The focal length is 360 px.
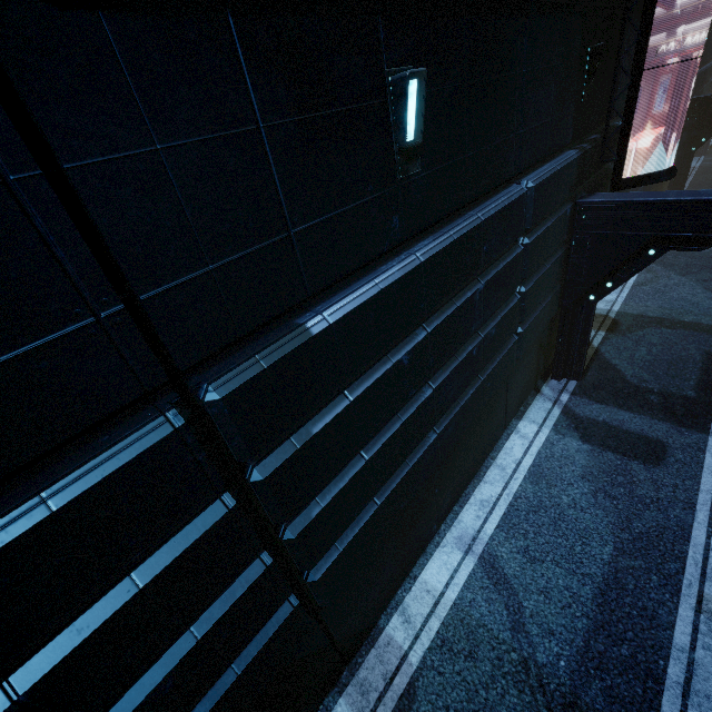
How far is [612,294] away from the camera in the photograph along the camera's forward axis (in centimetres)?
1350

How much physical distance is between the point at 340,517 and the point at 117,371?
9.68 feet

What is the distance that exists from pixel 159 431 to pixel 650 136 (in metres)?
17.1

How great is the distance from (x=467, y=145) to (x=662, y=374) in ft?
30.4

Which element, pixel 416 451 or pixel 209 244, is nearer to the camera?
pixel 209 244

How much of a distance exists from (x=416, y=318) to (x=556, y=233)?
16.7 feet

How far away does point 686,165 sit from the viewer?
62.2 feet

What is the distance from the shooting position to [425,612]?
20.5ft

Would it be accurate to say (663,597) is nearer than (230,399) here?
No

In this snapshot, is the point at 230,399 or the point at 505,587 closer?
the point at 230,399

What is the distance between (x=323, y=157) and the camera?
2975 mm

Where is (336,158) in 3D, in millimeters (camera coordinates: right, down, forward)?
(-168, -1706, 3076)

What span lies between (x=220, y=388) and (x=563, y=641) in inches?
264

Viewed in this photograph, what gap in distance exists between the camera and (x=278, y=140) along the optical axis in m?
2.65

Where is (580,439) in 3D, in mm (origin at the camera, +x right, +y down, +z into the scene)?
(5372, 2013, 8531)

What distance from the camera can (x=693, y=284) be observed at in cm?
1300

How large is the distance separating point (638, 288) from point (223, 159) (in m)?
16.1

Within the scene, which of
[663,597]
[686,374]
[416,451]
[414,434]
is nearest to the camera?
[414,434]

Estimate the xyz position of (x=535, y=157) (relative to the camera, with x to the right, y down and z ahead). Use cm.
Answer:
(311, -343, 615)

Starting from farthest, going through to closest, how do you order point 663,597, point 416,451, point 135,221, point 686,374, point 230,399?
point 686,374
point 663,597
point 416,451
point 230,399
point 135,221

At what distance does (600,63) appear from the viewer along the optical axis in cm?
690

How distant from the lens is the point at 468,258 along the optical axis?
4855mm

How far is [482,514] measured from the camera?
7500mm
